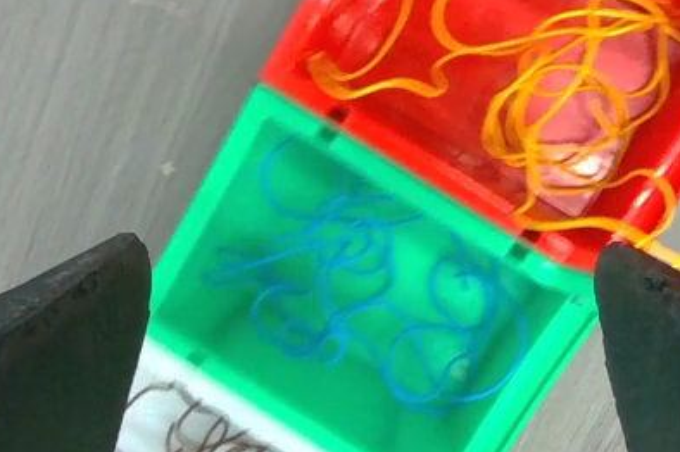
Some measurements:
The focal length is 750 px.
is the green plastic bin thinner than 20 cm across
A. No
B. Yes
B. Yes
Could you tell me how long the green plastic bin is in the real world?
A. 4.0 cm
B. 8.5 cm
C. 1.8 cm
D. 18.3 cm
D. 18.3 cm
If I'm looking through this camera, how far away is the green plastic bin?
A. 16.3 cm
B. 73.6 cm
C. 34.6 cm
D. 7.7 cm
C. 34.6 cm
